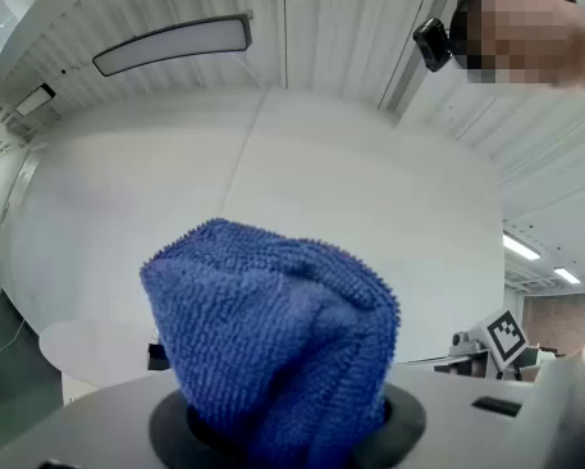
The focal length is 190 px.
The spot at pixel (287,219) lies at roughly 100.6 centimeters from the camera.
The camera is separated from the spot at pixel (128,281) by 89.2 centimeters.
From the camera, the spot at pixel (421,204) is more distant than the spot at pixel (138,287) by 15.7 centimeters.
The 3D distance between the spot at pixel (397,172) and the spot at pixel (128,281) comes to 173.7 centimeters.
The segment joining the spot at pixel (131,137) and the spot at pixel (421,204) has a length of 216.0 centimeters.
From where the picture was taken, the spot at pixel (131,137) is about 122.0 centimeters away.
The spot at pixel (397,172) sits 110.3 centimeters from the camera.
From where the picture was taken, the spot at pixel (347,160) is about 111.8 centimeters away.
